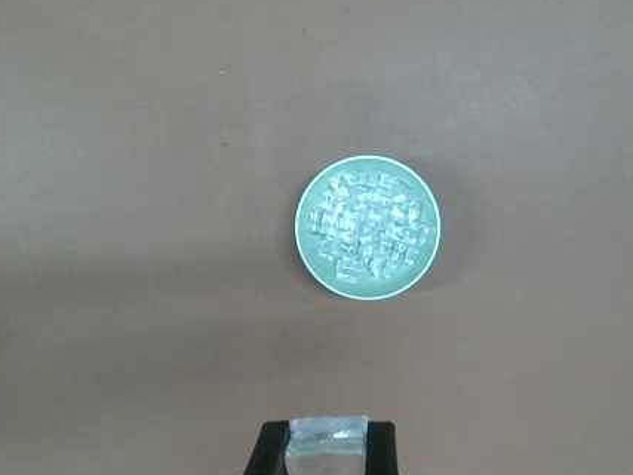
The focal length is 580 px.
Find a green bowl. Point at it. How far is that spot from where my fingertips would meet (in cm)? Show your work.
Where the fingertips would meet: at (327, 453), depth: about 16.4 cm
Green bowl: at (369, 287), depth: about 56.0 cm
Ahead = object depth - fingertip depth = 56.0 - 16.4 = 39.6 cm
Right of the fingertips: about 1.5 cm
Down from the fingertips: about -1.8 cm
Straight-line distance = sqrt(ahead^2 + right^2 + down^2) = sqrt(39.6^2 + 1.5^2 + (-1.8)^2) = 39.7 cm
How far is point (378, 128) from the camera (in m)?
0.57
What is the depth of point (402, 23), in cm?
55.3
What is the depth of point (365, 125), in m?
0.57
